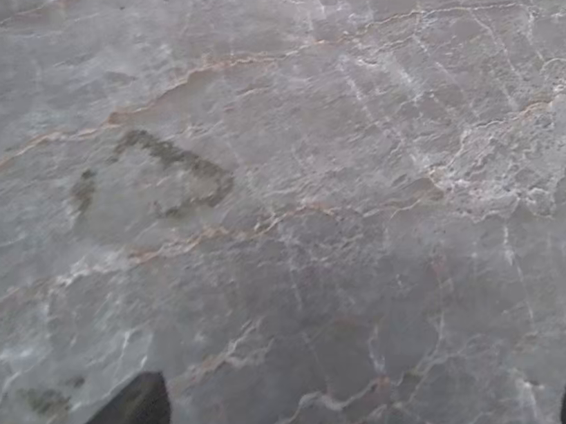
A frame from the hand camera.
**How far into the scene is the spot at pixel (100, 384), counting from the camera? In m, please.**
0.148 metres

**How far into the scene is the spot at pixel (524, 1), counting from the camera? In m, please.**
0.183 metres

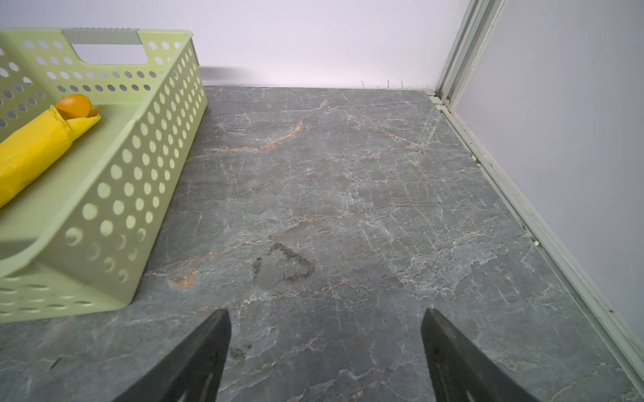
**How far into the scene is the spot at pixel (254, 340), counting from the camera? In m, please.**
0.153 metres

**How far into the scene is the spot at pixel (144, 256), counting from the camera? In m, please.**
0.175 metres

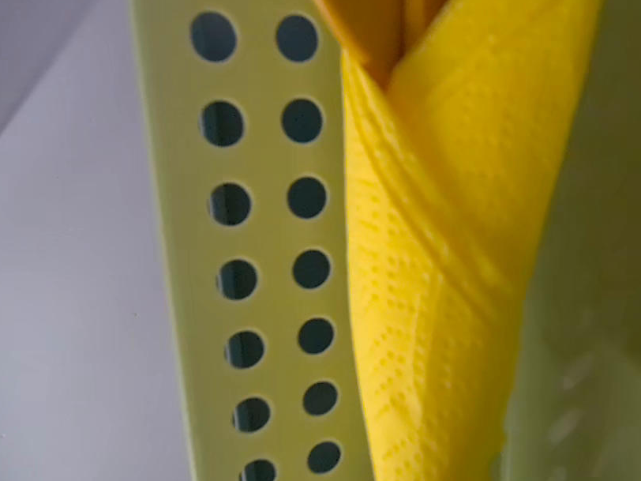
**How far into the scene is the spot at pixel (203, 257), counting from the camera? In m, please.**
0.115 metres

**How far into the scene is the spot at pixel (409, 409), counting from the camera? In m, please.**
0.065 metres

